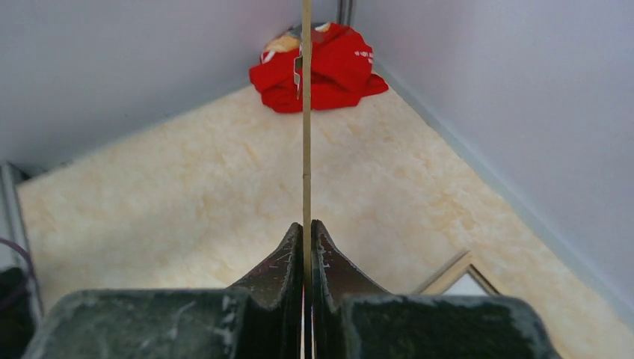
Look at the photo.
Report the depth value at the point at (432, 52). The camera is 58.2 cm from the point at (432, 52).
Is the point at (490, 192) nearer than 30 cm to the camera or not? No
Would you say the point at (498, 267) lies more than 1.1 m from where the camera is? No
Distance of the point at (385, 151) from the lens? Around 59.9 cm.
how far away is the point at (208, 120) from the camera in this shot About 62.7 cm.
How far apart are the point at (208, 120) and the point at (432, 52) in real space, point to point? 43.8 cm
